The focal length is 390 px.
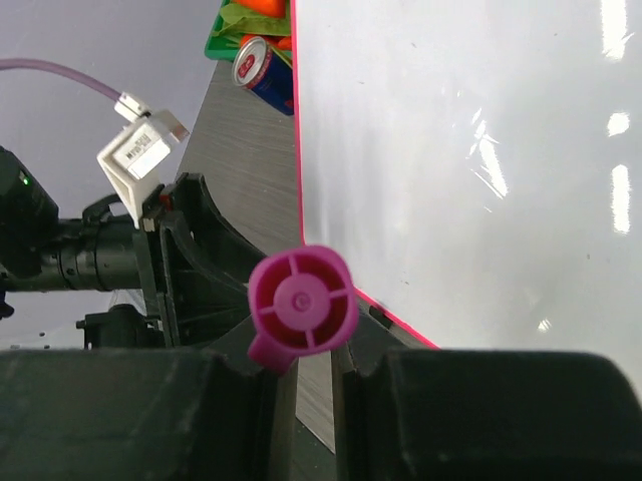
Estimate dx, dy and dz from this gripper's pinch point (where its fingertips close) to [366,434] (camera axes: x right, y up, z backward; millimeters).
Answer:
(9, -10, 93)

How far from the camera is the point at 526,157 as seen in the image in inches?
8.15

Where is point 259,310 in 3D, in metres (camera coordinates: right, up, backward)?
(-0.011, -0.012, -0.066)

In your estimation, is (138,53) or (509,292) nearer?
(509,292)

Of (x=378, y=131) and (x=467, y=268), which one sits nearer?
(x=467, y=268)

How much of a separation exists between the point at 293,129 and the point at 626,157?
0.411 m

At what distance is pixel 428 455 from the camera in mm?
30

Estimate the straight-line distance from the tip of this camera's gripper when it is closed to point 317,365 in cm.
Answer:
29.6

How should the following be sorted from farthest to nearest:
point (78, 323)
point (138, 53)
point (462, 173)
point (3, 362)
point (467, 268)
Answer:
point (138, 53), point (78, 323), point (467, 268), point (462, 173), point (3, 362)

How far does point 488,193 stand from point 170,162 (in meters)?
0.655

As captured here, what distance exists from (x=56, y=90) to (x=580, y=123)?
0.710 metres

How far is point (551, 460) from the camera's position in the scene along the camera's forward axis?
2.9cm

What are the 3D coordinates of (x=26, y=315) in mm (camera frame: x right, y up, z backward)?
(-531, -135, -696)

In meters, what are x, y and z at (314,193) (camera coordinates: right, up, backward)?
(-0.008, 0.045, -0.383)

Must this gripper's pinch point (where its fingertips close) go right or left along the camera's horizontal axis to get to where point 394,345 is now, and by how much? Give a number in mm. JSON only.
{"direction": "right", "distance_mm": 18}

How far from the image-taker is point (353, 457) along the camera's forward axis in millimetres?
66

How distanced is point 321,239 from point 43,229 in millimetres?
232

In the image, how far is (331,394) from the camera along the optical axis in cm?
40.2

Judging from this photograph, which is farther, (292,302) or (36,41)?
(36,41)

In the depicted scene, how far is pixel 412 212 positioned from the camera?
0.940 feet

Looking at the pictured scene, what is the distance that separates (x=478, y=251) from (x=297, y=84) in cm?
21.2

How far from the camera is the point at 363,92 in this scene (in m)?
0.286

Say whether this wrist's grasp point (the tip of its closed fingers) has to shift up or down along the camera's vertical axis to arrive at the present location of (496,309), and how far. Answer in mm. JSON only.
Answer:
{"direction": "down", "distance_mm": 27}

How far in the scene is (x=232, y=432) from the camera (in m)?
0.050

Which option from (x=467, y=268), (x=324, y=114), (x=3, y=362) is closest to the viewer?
(x=3, y=362)

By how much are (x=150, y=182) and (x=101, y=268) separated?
0.235 ft

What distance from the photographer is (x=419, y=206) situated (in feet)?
0.916
